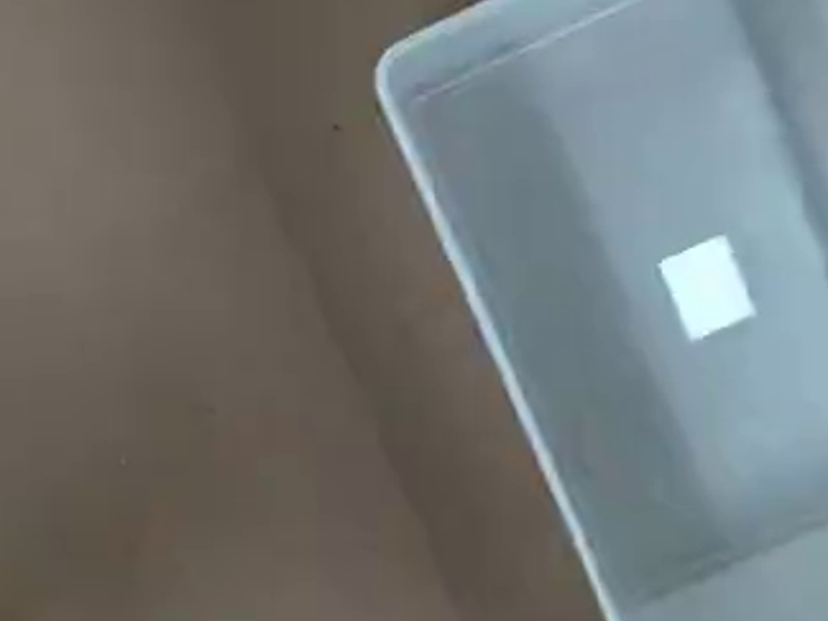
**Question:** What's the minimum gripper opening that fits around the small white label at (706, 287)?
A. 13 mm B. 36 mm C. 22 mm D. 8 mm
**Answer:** B

